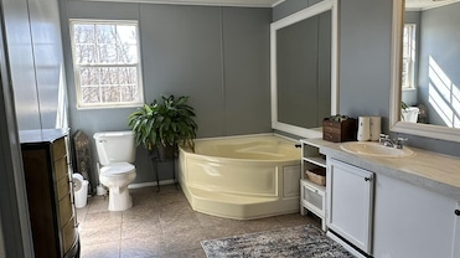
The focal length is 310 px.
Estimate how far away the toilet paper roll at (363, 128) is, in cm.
274.0
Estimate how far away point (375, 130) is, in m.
2.730
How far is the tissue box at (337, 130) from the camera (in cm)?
287.5
